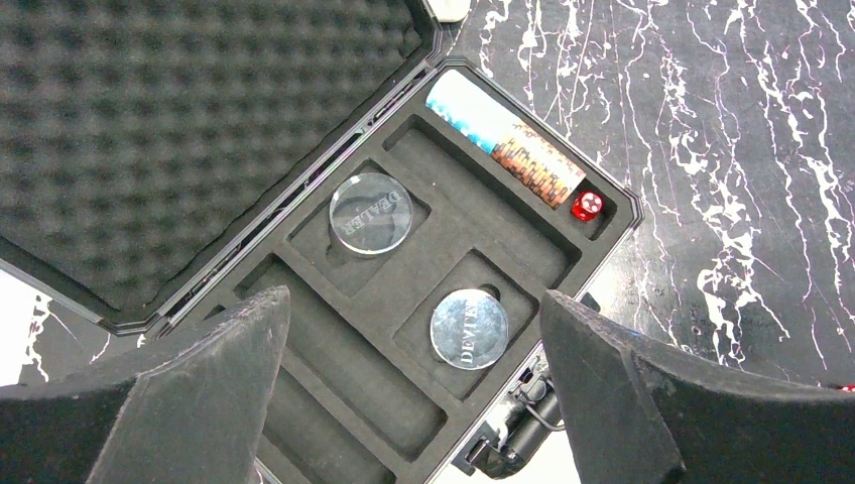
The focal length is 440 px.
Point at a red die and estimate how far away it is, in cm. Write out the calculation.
Location: (587, 206)
Opposite edges: (575, 217), (598, 194)
Apparent span = √((598 - 575)² + (217 - 194)²) = 33 px
Real span ≈ 2.5 cm
Depth = focal length · real span / apparent span = 440 · 2.5 / 33 = 33.3 cm
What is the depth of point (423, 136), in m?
0.363
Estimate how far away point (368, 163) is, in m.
0.343
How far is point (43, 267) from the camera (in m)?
0.261
